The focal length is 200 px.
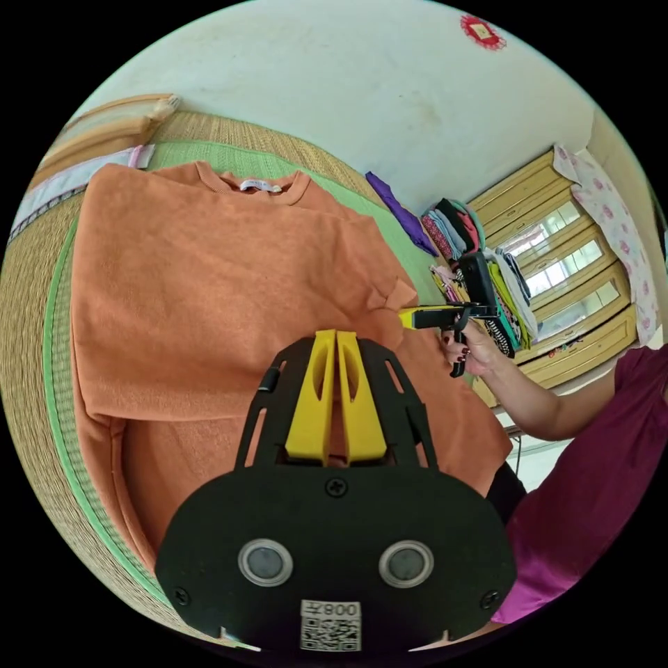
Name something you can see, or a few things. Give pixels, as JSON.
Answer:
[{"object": "woven mat", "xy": [33, 334]}, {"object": "brown long sleeve", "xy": [209, 277]}]

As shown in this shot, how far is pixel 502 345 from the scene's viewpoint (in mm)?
646

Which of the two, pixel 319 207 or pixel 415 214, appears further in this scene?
pixel 415 214

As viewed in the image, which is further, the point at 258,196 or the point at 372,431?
the point at 258,196

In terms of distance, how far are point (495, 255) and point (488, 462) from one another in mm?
803

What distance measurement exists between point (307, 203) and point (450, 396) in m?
0.553

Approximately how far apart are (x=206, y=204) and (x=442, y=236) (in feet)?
5.323

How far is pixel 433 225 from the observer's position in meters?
1.315

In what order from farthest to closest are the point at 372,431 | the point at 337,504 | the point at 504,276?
the point at 504,276, the point at 372,431, the point at 337,504

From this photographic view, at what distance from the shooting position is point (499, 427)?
364mm

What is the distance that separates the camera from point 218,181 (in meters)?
0.224

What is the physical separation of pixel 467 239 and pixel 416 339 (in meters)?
1.370

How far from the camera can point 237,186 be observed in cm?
25.6

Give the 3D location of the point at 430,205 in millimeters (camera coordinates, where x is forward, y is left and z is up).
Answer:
(1374, -831, 1184)

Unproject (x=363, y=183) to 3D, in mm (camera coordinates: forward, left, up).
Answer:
(787, -135, 778)

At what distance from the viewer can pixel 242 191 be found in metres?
0.262

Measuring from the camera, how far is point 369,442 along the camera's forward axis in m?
0.065

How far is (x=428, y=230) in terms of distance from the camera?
1354 mm
